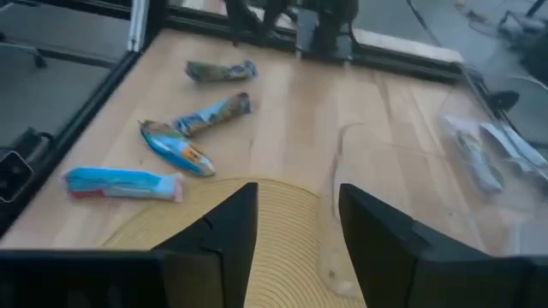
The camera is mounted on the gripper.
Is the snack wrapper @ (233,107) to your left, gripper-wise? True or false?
True.
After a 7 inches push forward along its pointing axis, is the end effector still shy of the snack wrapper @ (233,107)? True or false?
True.
